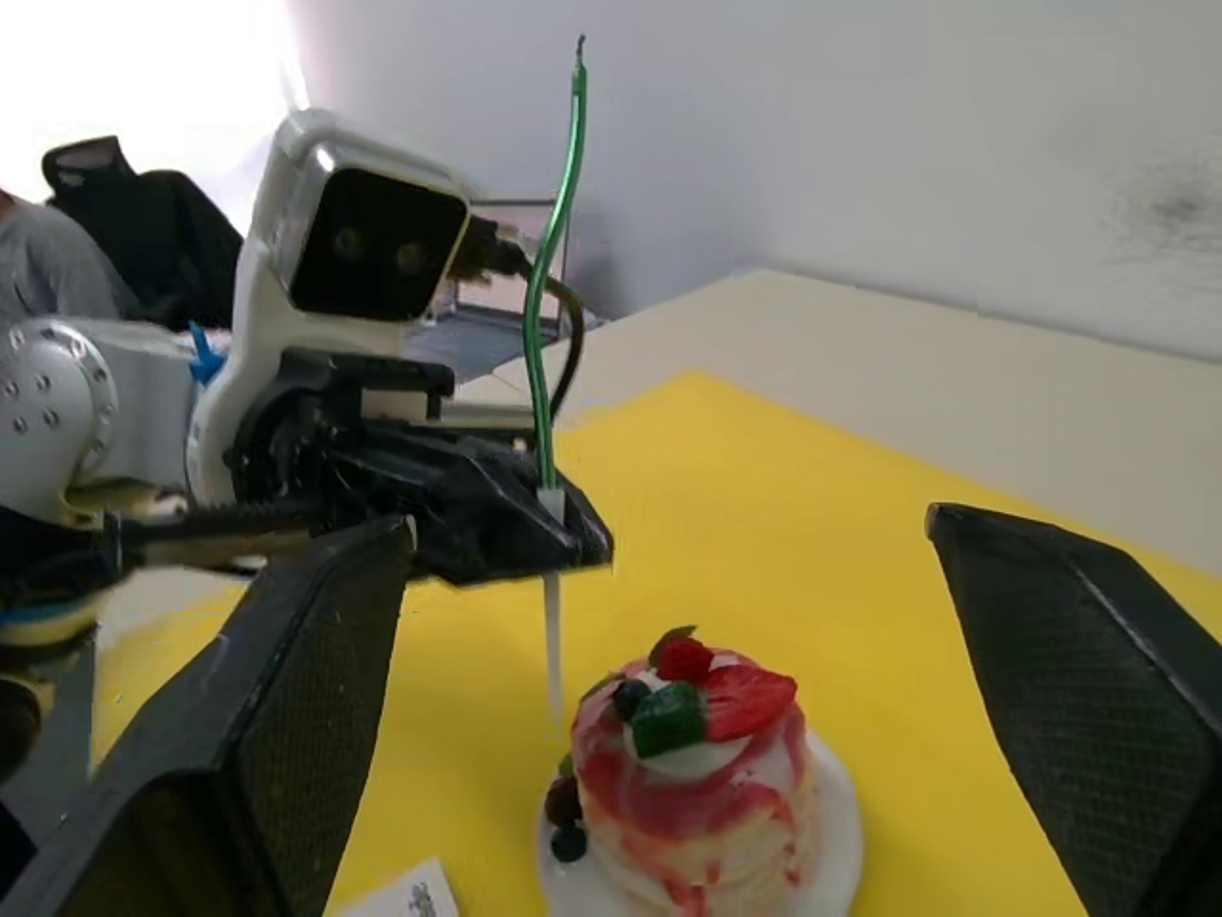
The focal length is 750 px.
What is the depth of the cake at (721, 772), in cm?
24.9
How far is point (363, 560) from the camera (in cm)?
8.5
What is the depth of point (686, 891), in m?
0.24
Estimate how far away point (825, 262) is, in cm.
86.0
